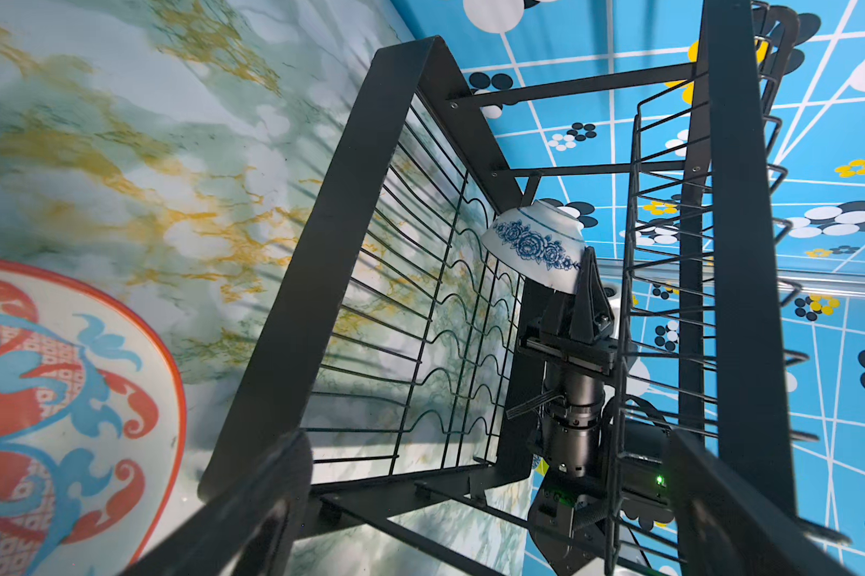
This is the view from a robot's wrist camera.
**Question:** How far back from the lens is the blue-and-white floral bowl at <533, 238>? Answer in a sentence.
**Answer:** The blue-and-white floral bowl at <533, 238> lies at roughly 336 mm from the camera.

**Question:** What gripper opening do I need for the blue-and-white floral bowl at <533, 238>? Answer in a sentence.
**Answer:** The width of the blue-and-white floral bowl at <533, 238> is 89 mm.

